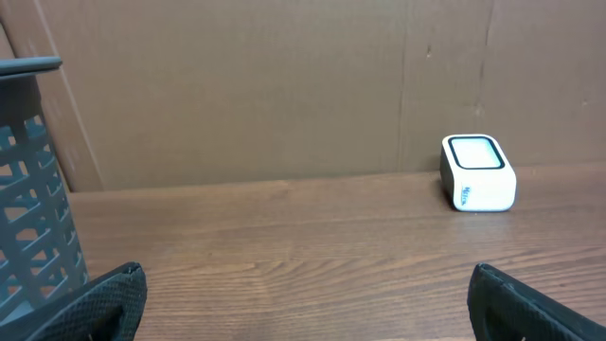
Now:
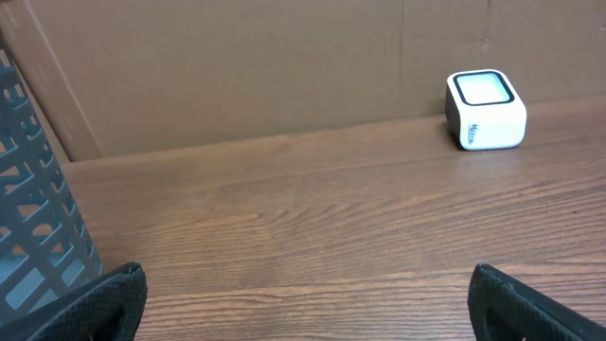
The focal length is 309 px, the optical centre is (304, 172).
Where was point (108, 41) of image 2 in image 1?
[123, 81]
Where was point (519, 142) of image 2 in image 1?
[509, 207]
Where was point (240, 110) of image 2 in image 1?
[243, 153]
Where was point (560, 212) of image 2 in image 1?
[548, 284]
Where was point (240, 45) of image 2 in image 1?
[248, 95]
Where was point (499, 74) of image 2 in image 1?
[491, 140]
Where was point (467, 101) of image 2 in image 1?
[460, 164]
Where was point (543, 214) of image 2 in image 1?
[531, 285]
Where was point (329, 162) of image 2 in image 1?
[327, 213]
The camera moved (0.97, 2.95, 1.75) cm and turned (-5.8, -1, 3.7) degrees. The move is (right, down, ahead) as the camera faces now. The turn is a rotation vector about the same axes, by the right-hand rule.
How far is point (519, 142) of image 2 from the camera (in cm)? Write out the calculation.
Match in image 1: (509, 207)
Lens distortion: small
Without the rotation = (509, 207) rotated by (5.8, 1, -3.7) degrees = (517, 162)
Shift in y = 162 - 142 = 20 px
Pixels from centre = 162 - 172 = -10 px
Depth = (focal length * move down - pixels from centre * move ahead) / shift = (309 * 2.95 - (-10) * 1.75) / 20 = (911.55 - (-17.5)) / 20 = 929.05 / 20 = 46.5 cm
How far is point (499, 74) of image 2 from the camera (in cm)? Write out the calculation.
Match in image 1: (491, 140)
Lens distortion: small
Without the rotation = (491, 140) rotated by (5.8, 1, -3.7) degrees = (498, 95)
Shift in y = 95 - 74 = 21 px
Pixels from centre = 95 - 172 = -77 px
Depth = (focal length * move down - pixels from centre * move ahead) / shift = (309 * 2.95 - (-77) * 1.75) / 21 = (911.55 - (-134.75)) / 21 = 1046.3 / 21 = 49.8 cm
